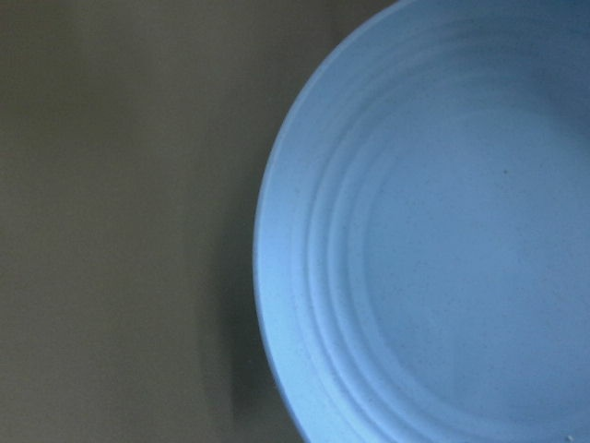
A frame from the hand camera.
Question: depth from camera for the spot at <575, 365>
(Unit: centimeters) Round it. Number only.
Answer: 18

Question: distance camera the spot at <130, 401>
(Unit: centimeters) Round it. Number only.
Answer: 17

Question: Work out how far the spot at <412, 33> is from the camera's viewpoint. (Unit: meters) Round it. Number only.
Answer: 0.17

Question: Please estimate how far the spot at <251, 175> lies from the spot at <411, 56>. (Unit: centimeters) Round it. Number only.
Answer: 8

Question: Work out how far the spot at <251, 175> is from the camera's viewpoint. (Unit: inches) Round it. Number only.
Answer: 7

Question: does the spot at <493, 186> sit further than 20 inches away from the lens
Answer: no

